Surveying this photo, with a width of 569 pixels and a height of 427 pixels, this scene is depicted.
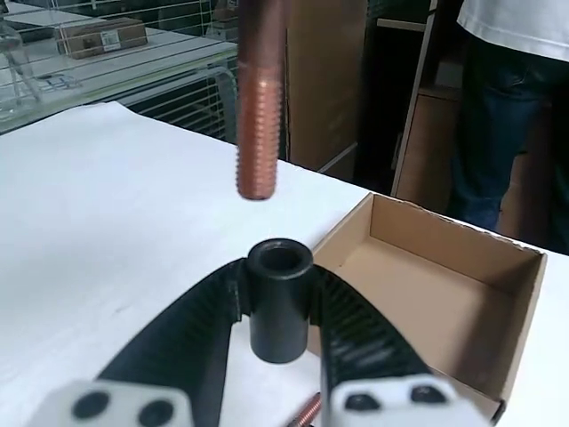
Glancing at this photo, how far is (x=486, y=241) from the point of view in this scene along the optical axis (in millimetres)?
352

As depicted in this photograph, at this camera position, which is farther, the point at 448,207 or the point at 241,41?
the point at 448,207

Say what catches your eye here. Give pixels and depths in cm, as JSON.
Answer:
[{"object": "bolt", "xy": [260, 133], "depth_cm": 8.8}, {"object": "cardboard box", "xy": [427, 235], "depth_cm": 38.1}, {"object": "black sleeve", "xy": [280, 303], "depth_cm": 12.0}]

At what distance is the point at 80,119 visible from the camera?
0.621 metres

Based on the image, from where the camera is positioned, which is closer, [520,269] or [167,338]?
[167,338]

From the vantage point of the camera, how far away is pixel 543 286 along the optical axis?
1.207 ft

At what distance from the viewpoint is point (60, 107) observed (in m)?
0.706

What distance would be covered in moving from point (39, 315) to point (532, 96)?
990 millimetres

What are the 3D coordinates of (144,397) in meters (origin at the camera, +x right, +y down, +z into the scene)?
(-0.027, 0.034, 0.075)

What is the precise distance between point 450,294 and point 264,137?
0.314 m

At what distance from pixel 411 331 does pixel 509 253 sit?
0.113 meters

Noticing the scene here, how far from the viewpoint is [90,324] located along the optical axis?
315 mm

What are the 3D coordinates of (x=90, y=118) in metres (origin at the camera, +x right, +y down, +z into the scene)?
(-0.312, -0.147, 0.625)

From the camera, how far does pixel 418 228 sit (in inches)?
15.08

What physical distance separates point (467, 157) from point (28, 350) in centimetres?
104.7

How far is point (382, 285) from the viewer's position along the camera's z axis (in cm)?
36.0

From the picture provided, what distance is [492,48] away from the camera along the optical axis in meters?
0.862

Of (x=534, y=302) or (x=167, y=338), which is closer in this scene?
(x=167, y=338)
